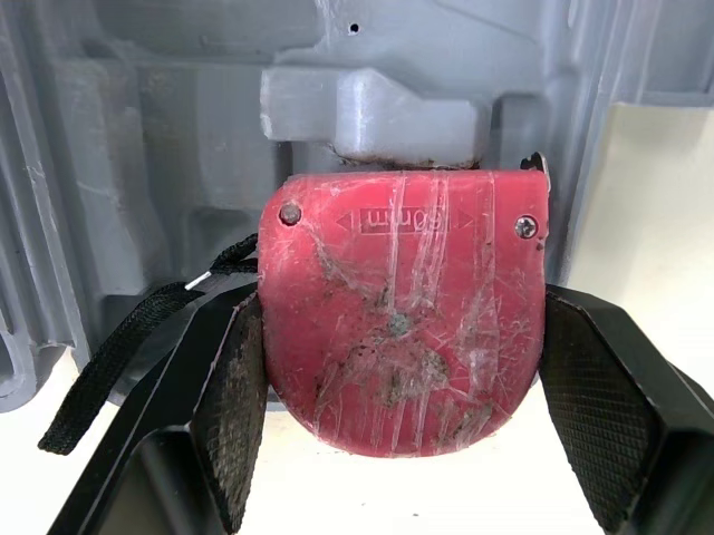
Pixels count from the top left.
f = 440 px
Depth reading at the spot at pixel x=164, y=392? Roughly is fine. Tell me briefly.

Maybe 0.06 metres.

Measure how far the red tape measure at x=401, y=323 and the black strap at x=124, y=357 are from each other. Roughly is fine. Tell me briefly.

Roughly 0.06 metres.

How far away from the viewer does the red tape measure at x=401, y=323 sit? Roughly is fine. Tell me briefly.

Maybe 0.08 metres.

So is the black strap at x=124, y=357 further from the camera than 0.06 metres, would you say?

Yep.

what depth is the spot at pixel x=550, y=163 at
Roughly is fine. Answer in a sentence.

It's 0.10 metres away.

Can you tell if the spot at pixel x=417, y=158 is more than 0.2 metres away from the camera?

Nope.

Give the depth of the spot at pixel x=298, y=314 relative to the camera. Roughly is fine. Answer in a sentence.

The spot at pixel x=298, y=314 sits about 0.08 metres away.

